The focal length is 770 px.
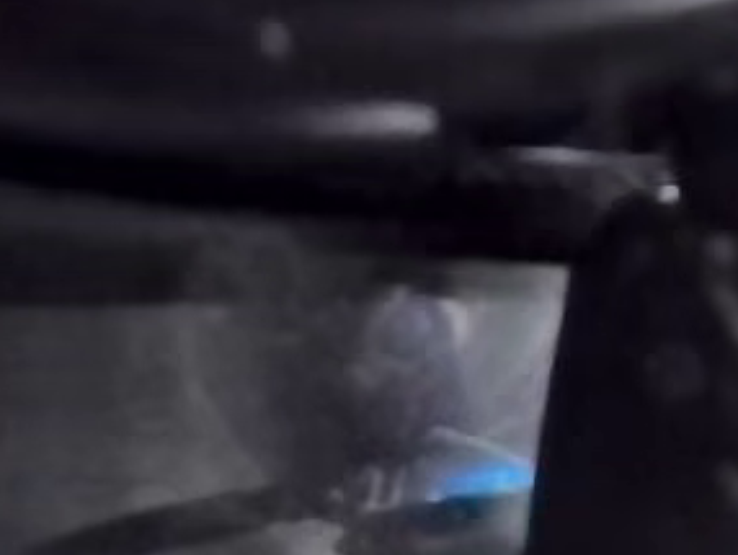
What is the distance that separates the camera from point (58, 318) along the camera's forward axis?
0.224 feet

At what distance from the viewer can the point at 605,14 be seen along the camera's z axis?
49 mm

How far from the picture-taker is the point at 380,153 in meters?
0.062

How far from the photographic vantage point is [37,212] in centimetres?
6.7

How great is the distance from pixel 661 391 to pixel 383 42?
3.0 cm

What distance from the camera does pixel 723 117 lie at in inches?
2.13

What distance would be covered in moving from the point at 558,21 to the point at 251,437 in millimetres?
46

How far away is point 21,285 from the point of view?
0.067m

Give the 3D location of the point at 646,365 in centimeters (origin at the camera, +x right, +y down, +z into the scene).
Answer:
(2.0, 0.6, 5.4)

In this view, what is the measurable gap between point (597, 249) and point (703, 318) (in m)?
0.012

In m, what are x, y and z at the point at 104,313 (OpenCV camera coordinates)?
(-0.024, 0.003, 0.069)

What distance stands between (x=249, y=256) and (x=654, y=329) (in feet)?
0.115

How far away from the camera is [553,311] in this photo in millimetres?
74

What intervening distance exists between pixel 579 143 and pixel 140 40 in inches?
1.30

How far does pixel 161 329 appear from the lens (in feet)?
0.230

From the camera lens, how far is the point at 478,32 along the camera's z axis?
0.165 ft

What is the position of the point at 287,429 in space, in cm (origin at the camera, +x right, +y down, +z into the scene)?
(-0.8, 1.5, 7.4)
